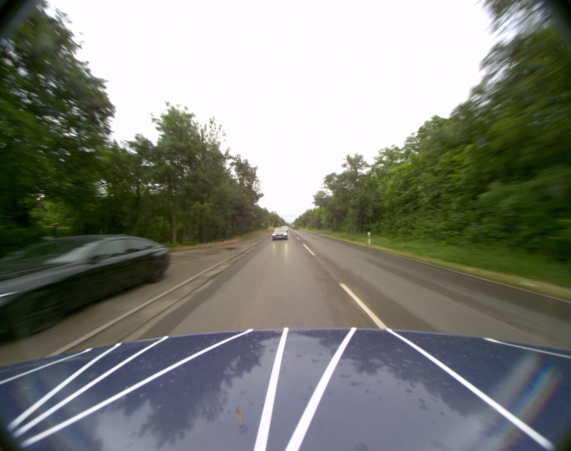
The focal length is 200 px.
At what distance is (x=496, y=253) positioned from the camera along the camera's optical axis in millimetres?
8661

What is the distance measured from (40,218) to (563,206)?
35.0 meters

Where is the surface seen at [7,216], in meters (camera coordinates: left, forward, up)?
(20.44, 14.70, 0.80)

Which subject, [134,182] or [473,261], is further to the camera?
[134,182]

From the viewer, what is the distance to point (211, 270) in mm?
8048

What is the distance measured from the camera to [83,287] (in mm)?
3675

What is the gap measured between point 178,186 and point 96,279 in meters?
15.4

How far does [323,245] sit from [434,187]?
9.11 meters

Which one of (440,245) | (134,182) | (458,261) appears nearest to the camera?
(458,261)

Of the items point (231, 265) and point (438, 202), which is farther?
point (438, 202)

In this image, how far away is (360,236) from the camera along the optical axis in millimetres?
22608

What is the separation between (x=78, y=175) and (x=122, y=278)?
11147mm

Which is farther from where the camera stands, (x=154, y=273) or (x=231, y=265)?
(x=231, y=265)

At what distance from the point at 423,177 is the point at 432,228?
388 centimetres

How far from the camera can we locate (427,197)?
14673 mm

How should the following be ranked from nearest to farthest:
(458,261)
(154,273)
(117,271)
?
(117,271) < (154,273) < (458,261)

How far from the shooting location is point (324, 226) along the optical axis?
5083 cm

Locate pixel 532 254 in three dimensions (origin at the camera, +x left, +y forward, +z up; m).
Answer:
(-9.59, 7.83, -1.04)

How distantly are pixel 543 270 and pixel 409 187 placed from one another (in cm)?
1125

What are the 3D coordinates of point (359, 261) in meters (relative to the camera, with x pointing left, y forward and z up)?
(-3.43, 9.39, -1.58)

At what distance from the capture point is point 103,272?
162 inches

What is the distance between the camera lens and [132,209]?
789 inches

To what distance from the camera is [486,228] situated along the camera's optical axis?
986 centimetres
